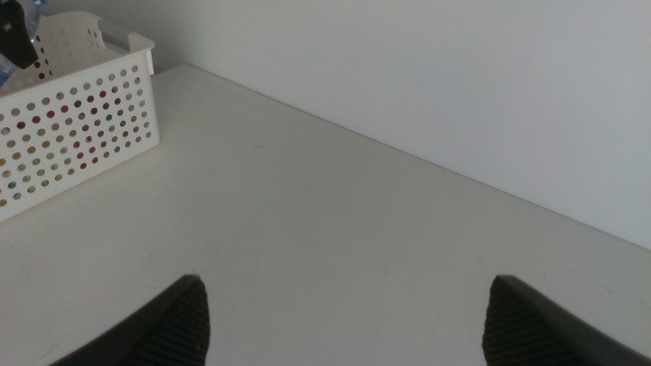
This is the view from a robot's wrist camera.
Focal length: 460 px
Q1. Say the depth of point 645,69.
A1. Approximately 17.0 in

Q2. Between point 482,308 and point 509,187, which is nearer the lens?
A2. Point 482,308

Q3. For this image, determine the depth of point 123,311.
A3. Approximately 16.8 in

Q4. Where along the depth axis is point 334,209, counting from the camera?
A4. Approximately 21.7 in

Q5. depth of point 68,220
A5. Approximately 20.5 in

